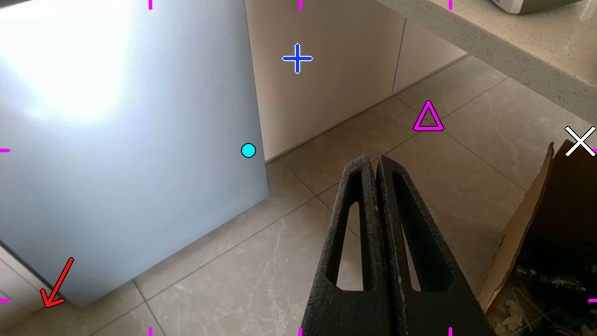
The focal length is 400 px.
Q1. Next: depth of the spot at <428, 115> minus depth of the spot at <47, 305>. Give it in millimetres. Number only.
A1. 493

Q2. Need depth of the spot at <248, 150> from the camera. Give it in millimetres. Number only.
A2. 1162

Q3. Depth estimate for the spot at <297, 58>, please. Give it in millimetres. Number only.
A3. 1182

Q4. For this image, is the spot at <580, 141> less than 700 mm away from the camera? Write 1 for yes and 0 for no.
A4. 0

